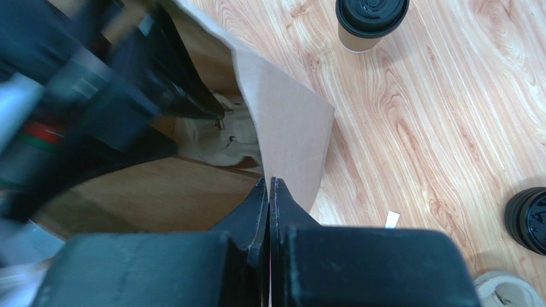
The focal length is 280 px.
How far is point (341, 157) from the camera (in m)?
0.435
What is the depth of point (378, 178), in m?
0.426
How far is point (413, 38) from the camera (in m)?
0.427
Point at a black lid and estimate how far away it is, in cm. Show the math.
Location: (370, 18)
Endpoints: (338, 19), (402, 19)
Apparent size = 402 − 338 = 64 px
Real size ≈ 7.8 cm
Depth = focal length × real size ÷ apparent size = 280 × 7.8 ÷ 64 = 34.1 cm
